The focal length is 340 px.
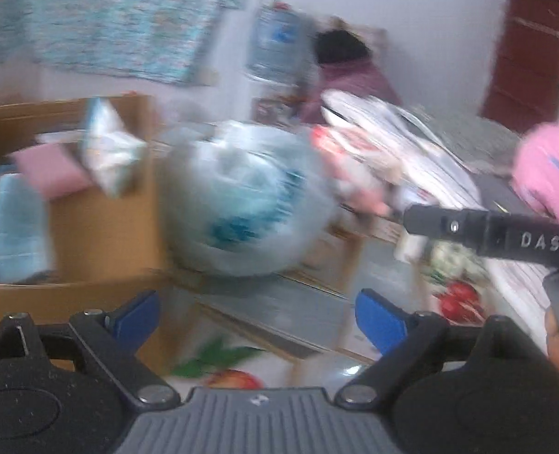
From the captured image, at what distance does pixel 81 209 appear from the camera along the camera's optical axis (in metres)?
0.389

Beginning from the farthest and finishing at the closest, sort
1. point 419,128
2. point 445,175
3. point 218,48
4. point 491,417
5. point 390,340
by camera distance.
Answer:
point 218,48, point 419,128, point 445,175, point 390,340, point 491,417

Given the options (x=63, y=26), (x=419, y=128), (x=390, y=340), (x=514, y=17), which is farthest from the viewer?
(x=514, y=17)

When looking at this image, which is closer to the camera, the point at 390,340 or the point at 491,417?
the point at 491,417

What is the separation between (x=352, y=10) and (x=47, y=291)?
2170mm

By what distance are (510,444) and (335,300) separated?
0.318m

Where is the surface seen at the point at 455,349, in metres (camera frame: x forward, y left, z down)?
(0.084, -0.050, 0.035)

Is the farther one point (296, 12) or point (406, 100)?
point (406, 100)

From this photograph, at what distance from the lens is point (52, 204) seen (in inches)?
15.08

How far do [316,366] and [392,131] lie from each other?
20.79 inches

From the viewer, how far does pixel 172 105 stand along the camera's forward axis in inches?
71.70

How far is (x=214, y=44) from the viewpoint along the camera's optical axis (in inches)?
67.11

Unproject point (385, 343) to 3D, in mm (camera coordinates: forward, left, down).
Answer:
(104, -35, 38)

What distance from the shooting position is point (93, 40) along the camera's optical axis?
4.675ft

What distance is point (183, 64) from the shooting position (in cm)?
168.9

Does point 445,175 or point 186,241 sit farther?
point 445,175

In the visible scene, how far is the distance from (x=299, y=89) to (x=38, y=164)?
5.573ft

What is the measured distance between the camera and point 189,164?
34.0 centimetres

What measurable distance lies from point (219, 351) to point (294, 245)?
0.406 ft

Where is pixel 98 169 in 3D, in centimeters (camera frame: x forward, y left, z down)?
(41.9, 24.6, -7.7)

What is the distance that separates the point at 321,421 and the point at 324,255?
364 mm

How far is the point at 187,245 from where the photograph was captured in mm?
328

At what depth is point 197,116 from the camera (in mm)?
1916
